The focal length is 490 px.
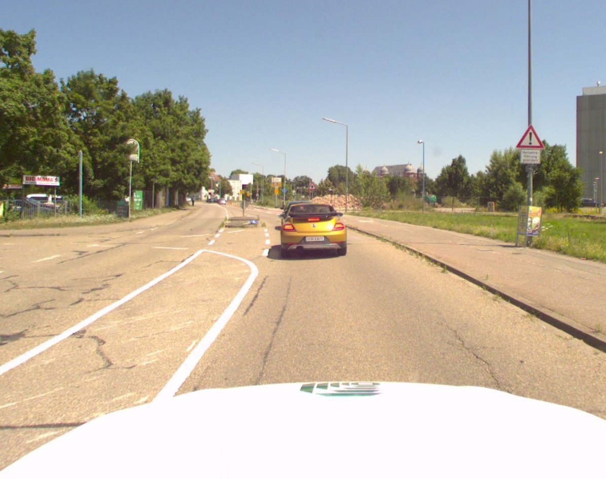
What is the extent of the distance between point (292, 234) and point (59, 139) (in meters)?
20.8

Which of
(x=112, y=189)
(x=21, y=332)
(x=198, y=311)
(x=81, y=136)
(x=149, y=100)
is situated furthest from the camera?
(x=149, y=100)

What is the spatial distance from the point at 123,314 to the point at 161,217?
30324 mm

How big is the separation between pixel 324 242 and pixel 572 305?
6.68 metres

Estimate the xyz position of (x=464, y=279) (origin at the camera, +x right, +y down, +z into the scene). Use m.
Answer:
(3.09, 0.74, 9.25)

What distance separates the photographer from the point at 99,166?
31.0 meters

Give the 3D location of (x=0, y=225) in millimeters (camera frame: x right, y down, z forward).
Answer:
(-14387, -759, 24495)

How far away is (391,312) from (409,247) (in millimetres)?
8326

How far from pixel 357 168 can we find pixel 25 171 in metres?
47.9

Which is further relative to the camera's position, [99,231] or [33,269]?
[99,231]

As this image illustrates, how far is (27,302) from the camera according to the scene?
8.19 m

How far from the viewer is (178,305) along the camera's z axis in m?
7.51

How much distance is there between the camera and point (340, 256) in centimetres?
1291

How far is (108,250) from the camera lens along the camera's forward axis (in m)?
16.4

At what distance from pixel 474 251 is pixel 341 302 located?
7414 millimetres

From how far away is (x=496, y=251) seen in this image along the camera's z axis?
13619 millimetres

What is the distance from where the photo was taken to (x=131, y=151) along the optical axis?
32694 millimetres

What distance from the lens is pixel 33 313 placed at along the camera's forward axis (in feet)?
24.1

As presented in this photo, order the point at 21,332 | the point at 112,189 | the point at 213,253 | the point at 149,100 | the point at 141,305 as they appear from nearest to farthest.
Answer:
the point at 21,332 < the point at 141,305 < the point at 213,253 < the point at 112,189 < the point at 149,100

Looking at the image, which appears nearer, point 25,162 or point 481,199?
point 25,162

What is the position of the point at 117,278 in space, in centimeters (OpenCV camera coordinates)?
(-379, 75, 1050)

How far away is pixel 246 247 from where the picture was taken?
53.2 ft
